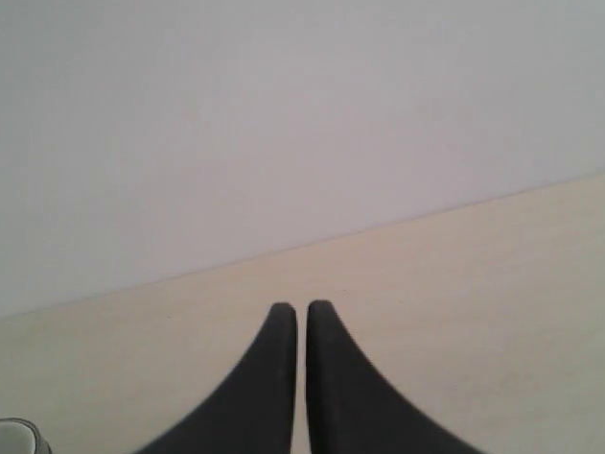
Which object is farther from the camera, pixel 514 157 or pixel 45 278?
pixel 45 278

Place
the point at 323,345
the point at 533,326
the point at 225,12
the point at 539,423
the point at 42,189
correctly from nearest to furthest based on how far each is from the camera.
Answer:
the point at 323,345 → the point at 539,423 → the point at 533,326 → the point at 225,12 → the point at 42,189

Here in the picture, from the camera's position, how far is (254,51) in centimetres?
59.3

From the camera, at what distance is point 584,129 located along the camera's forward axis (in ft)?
2.080

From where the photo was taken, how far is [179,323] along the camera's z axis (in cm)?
61.3

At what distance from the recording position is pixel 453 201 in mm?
682

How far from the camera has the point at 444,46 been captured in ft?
1.933

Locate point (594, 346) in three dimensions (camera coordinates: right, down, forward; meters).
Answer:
(0.237, 0.097, 0.391)

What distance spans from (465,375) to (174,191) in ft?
1.506

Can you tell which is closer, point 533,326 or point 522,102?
point 533,326

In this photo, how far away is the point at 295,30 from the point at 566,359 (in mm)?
457

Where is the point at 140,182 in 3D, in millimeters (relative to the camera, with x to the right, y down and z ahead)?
(-232, -63, 676)

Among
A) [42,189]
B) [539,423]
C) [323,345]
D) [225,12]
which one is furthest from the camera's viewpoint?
[42,189]

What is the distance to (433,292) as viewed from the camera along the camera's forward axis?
52.1cm

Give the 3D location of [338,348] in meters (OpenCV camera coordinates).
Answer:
(0.007, 0.023, 0.092)

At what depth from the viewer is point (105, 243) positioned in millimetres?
721

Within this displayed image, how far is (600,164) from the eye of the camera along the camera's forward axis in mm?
655

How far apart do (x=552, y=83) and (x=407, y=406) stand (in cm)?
65.1

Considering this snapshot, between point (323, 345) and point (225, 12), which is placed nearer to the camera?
point (323, 345)

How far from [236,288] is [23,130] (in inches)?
14.20

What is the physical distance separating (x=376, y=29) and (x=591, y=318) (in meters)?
0.396

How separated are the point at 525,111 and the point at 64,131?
620mm

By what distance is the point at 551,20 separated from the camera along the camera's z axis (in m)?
0.575
